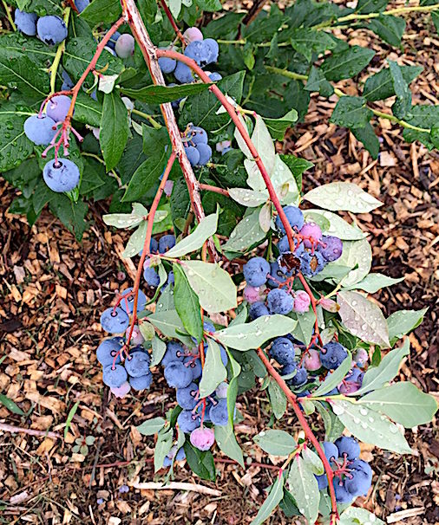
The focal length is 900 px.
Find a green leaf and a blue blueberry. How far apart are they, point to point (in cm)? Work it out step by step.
Green leaf: pixel (163, 93), depth ≈ 42.6 cm
Blue blueberry: pixel (40, 129), depth ≈ 42.4 cm
Offset in the image plane ≈ 6.1 cm
Depth offset = 42.6 - 42.4 = 0.2 cm
Distance = √(offset in the image plane² + depth offset²) = √(6.1² + 0.2²) = 6.1 cm
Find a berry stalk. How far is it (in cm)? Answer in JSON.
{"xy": [148, 242], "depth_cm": 43.1}
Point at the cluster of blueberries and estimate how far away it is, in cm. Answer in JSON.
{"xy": [189, 392], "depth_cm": 46.0}
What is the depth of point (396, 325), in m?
0.48
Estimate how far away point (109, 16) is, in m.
0.46
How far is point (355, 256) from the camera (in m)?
0.48
